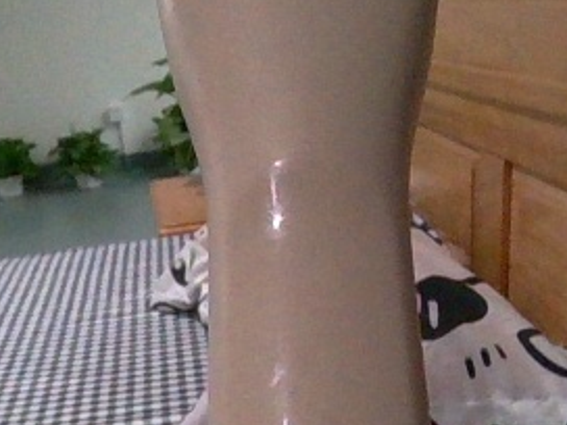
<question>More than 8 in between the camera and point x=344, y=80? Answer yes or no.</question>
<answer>no</answer>
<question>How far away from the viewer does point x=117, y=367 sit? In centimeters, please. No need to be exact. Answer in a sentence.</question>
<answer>The range from the camera to point x=117, y=367 is 104 cm.</answer>
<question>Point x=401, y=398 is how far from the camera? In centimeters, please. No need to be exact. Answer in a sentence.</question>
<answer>From the viewpoint of this photo, point x=401, y=398 is 8 cm away.</answer>
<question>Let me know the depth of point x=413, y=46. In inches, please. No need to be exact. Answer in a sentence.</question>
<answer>The range from the camera to point x=413, y=46 is 4 in.</answer>
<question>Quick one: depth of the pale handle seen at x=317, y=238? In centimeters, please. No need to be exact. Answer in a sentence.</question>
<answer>In this image, the depth of the pale handle seen at x=317, y=238 is roughly 9 cm.</answer>
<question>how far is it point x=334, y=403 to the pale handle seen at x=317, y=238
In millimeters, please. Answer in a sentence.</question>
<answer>The distance separating point x=334, y=403 and the pale handle seen at x=317, y=238 is roughly 19 mm.</answer>
